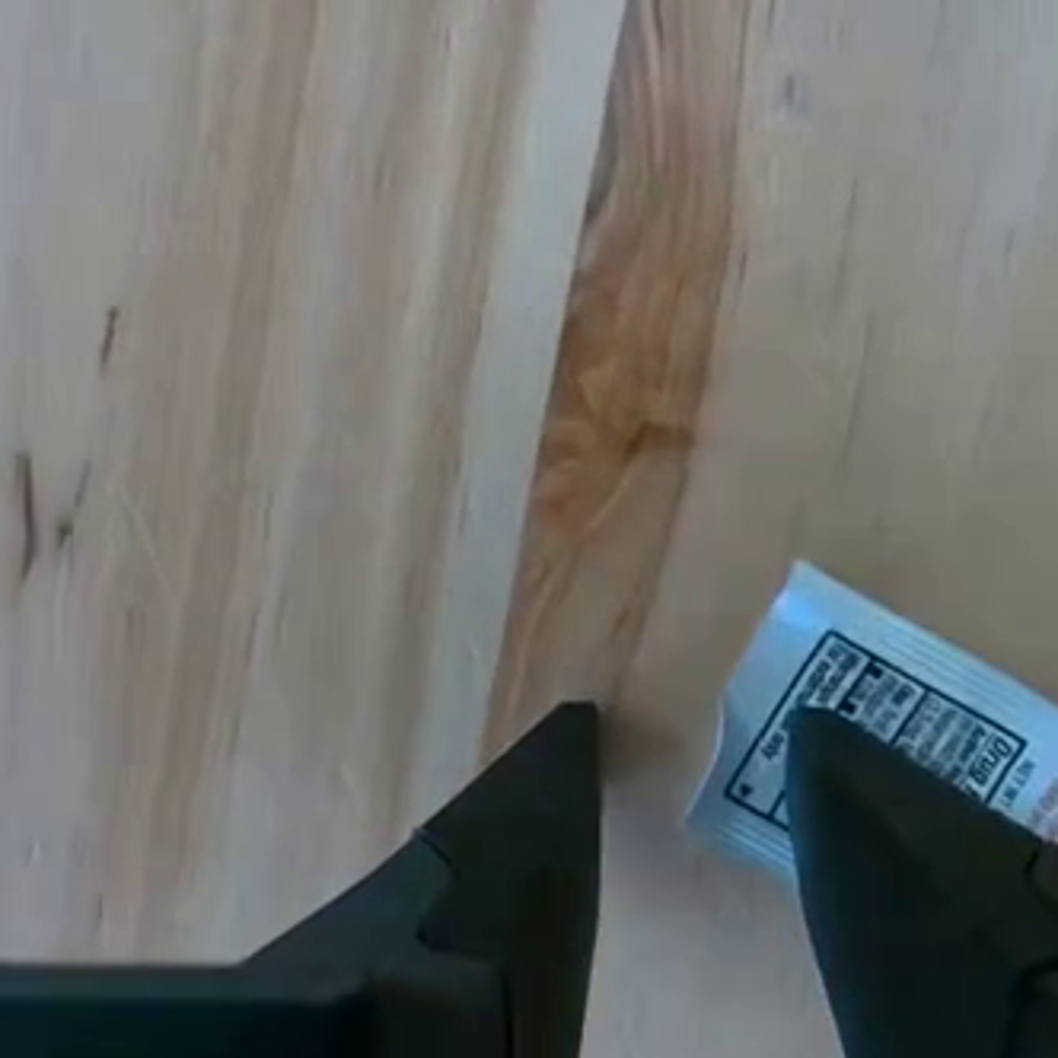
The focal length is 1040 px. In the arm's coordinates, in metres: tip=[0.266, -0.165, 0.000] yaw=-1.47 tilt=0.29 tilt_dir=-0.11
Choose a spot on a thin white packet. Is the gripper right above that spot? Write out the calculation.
Thin white packet: pixel (839, 654)
Spot straight below the gripper: (712, 765)
Error right in the image ~ 0.012 m
Error up in the image ~ 0.012 m
Image right, in the arm's axes = (cos(yaw), sin(yaw)) = (cos(-1.47), sin(-1.47)) = (0.101, -0.995)
Image up, in the arm's axes = (-sin(yaw), cos(yaw)) = (0.995, 0.101)
Move = error right * image right + error up * image up = 0.012 * (0.101, -0.995) + 0.012 * (0.995, 0.101) = (0.013, -0.011) m
Goal = tip + move = (0.266, -0.165) + (0.013, -0.011) = (0.279, -0.176) m
Distance to move = sqrt(0.013**2 + (-0.011)**2) = 0.017 m
Lined up (within 0.02 m)? 0.017 < 0.02, so yes
